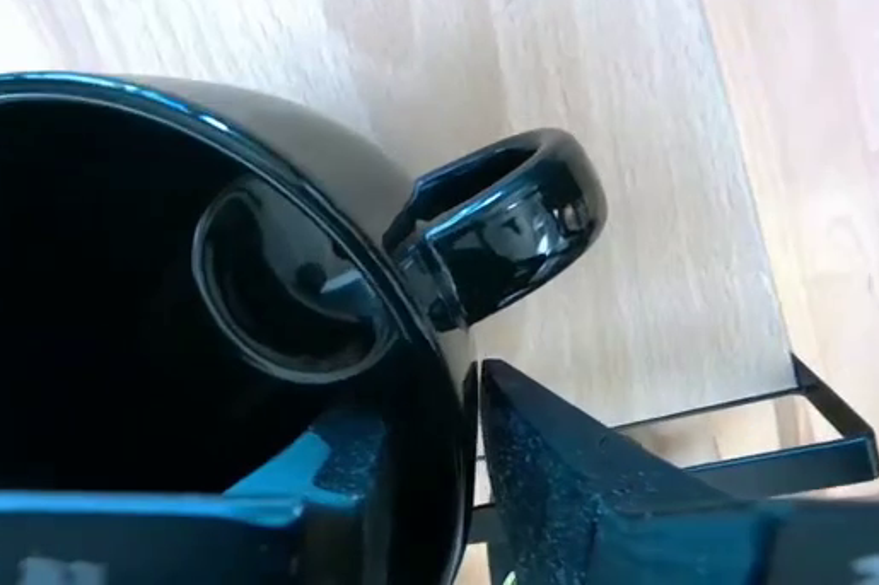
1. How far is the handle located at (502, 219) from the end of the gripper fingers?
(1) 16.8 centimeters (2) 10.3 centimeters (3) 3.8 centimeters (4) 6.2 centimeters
3
